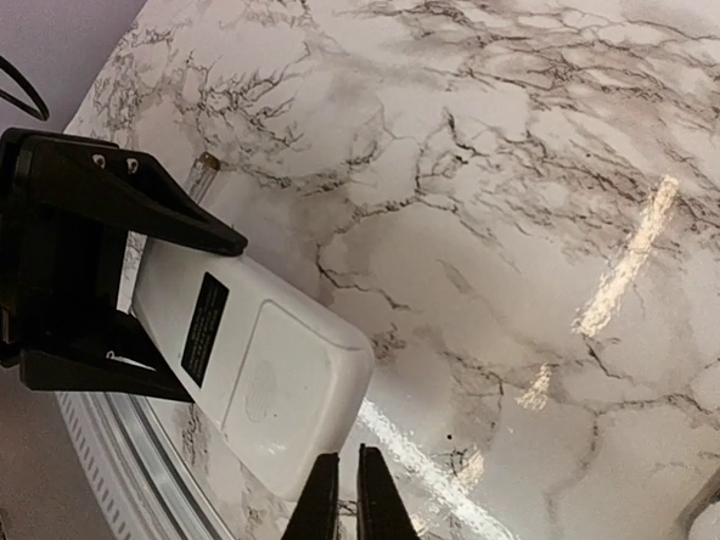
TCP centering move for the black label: 4.3 cm to the left, then 1.6 cm up.
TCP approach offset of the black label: 5.2 cm.
